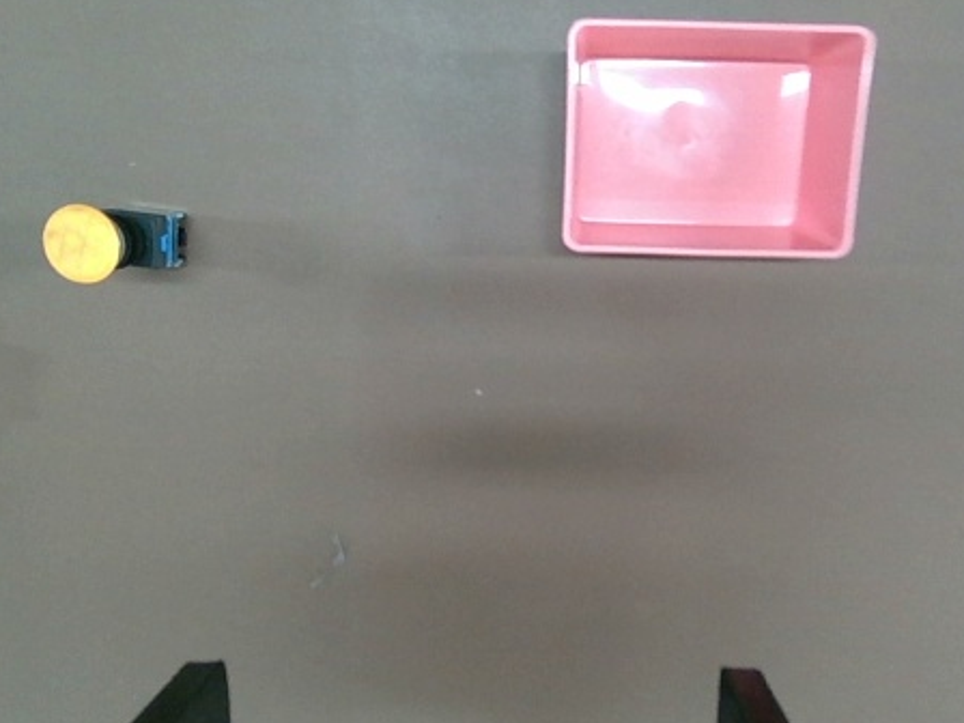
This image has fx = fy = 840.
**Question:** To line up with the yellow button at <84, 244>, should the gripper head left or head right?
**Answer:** left

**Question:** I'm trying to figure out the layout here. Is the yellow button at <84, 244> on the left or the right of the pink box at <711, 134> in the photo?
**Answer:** left

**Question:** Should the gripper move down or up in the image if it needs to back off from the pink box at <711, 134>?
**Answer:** down

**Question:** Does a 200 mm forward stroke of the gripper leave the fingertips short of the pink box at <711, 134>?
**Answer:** yep

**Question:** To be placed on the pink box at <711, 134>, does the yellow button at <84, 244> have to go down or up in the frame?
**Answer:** up

